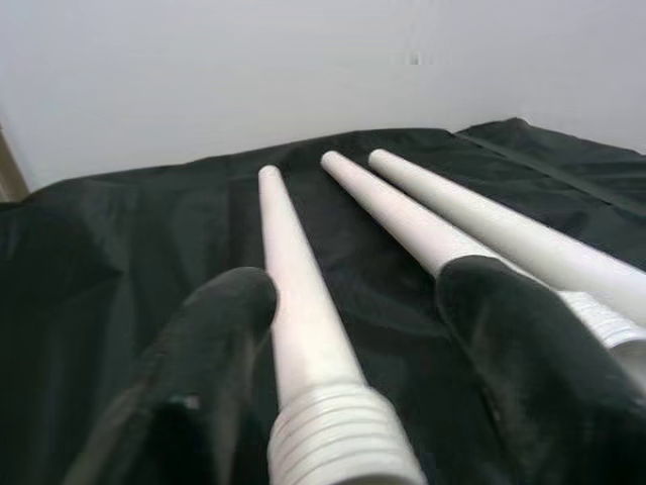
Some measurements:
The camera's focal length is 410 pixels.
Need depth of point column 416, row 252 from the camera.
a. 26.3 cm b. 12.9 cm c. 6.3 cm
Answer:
a. 26.3 cm
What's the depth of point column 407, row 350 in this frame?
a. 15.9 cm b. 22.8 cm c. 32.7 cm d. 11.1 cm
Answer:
b. 22.8 cm
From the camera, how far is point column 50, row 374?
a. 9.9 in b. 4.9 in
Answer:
a. 9.9 in
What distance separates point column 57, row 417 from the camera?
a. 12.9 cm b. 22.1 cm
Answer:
b. 22.1 cm
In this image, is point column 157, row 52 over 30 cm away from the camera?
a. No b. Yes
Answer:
b. Yes
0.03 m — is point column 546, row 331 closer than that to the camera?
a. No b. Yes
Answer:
a. No
